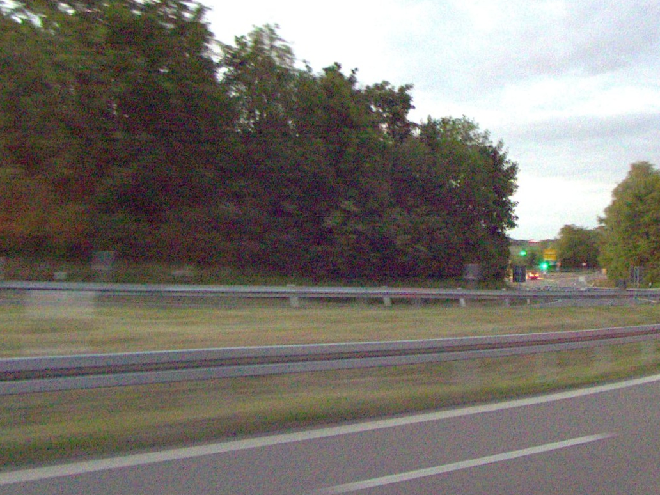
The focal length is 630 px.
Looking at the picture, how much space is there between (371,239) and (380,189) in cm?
278

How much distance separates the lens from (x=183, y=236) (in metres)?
29.6

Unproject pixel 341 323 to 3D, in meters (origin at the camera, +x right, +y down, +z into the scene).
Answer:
(0.26, 1.67, 14.23)

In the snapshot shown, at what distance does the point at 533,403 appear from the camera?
804cm

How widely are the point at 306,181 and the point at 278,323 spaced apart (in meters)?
18.6

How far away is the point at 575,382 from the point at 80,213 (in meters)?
23.7

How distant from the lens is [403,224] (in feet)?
115

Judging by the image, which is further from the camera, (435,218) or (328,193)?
(435,218)

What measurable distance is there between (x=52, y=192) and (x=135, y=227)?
3.92m

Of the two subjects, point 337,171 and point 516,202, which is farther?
point 516,202

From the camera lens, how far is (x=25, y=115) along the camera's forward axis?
31979 millimetres

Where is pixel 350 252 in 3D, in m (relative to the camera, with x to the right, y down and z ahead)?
(1.10, 0.27, 32.31)

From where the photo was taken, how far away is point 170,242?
97.1 ft

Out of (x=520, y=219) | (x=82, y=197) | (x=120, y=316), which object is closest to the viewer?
(x=120, y=316)

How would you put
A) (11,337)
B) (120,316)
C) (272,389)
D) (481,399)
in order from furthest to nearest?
(120,316) → (11,337) → (272,389) → (481,399)

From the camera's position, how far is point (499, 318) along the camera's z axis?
16892mm

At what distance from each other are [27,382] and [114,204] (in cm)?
2701

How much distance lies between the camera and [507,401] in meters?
8.12

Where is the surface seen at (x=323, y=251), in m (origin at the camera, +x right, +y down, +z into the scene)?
(-0.31, 0.22, 32.08)

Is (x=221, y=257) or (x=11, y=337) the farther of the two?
(x=221, y=257)

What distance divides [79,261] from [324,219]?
38.7 ft

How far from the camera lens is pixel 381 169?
3516cm

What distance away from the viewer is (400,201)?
41563 mm
